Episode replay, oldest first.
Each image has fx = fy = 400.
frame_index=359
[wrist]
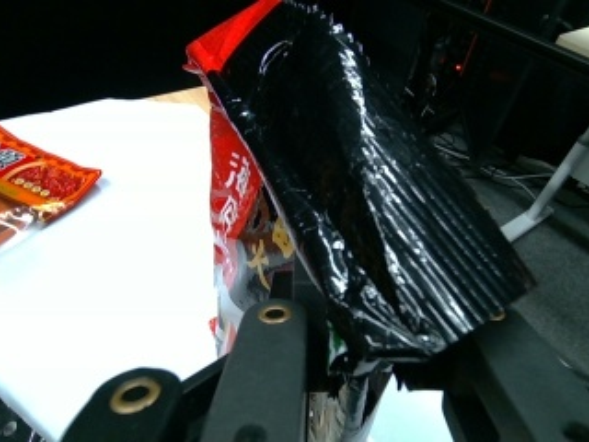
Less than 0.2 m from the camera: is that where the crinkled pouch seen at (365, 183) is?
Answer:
yes
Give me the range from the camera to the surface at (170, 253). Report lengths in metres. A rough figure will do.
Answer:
0.42 m, roughly.
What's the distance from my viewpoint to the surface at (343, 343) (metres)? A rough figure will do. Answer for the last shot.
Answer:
Roughly 0.07 m from the viewpoint.
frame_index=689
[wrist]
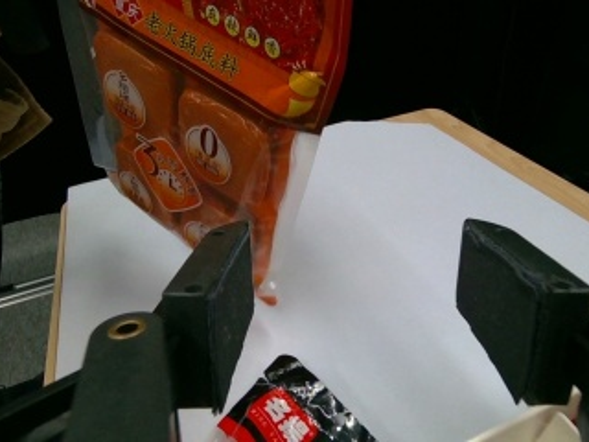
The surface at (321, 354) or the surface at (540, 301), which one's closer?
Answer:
It looks like the surface at (540, 301) is nearer.
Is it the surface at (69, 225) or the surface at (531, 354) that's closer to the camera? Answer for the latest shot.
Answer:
The surface at (531, 354) is nearer the lens.
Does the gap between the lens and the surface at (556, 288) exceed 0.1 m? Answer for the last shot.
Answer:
no
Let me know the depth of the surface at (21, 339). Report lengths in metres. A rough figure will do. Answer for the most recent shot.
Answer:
I'd say 1.19 m.
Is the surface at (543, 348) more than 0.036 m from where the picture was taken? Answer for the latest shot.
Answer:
yes
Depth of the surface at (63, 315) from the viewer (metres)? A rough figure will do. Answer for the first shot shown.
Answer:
Close to 0.35 m.
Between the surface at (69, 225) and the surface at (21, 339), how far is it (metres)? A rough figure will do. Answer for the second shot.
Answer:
Approximately 0.97 m.
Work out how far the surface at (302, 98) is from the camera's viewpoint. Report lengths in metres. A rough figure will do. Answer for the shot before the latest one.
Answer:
I'd estimate 0.09 m.
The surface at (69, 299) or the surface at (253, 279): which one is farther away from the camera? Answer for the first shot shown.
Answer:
The surface at (69, 299), it's more distant.
